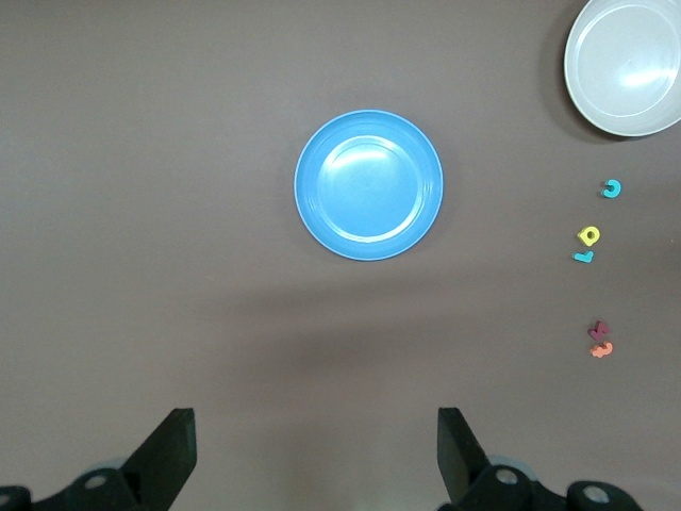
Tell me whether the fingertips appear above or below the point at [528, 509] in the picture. above
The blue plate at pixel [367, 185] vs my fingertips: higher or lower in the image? higher
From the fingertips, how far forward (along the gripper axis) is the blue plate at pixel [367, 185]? 41.3 cm
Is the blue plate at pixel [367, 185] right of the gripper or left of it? right
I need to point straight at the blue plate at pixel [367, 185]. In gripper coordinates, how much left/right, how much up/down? 4.2 cm to the right and 12.8 cm up
